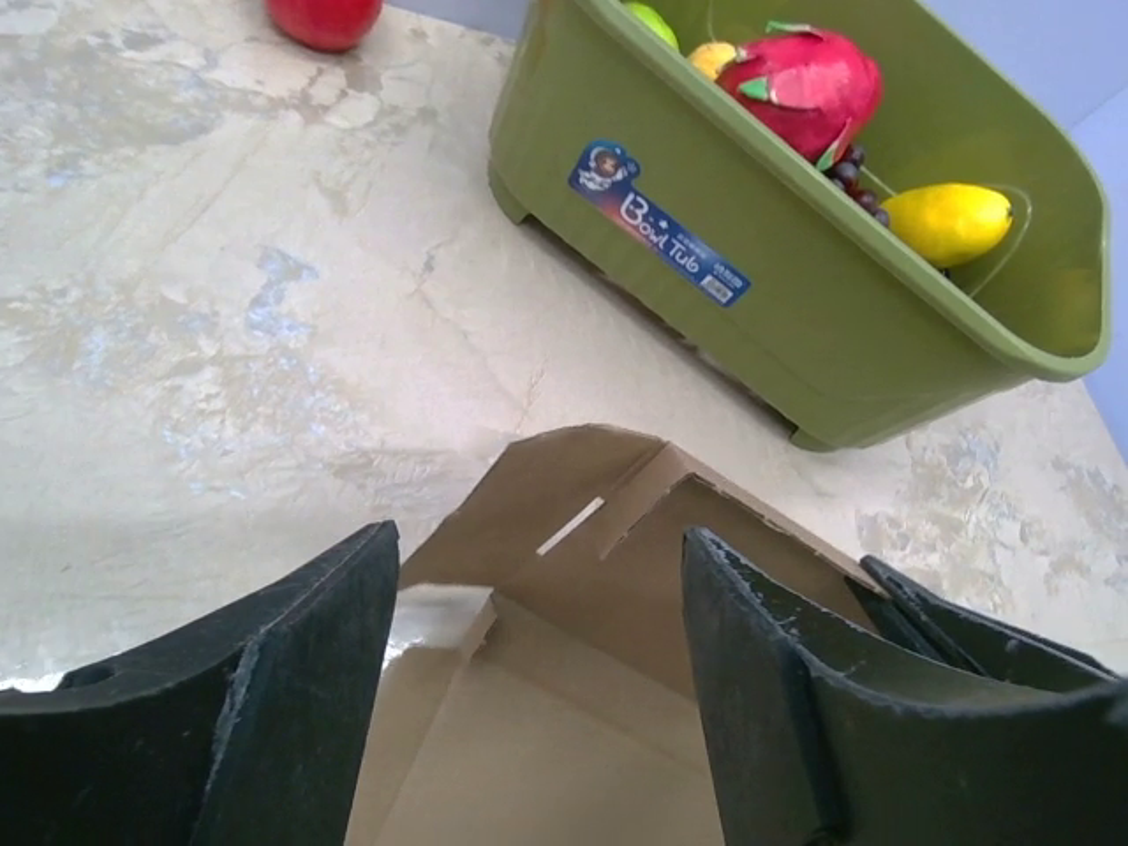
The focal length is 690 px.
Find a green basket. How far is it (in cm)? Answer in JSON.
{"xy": [829, 318], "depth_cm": 37.3}
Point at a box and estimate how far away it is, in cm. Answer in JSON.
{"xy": [534, 721], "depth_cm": 32.6}
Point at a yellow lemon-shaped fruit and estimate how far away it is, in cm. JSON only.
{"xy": [949, 221], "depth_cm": 48.3}
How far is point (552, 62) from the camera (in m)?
0.352
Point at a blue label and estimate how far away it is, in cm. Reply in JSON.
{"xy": [605, 175], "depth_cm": 37.9}
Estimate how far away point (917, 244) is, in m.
0.504
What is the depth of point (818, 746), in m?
0.069
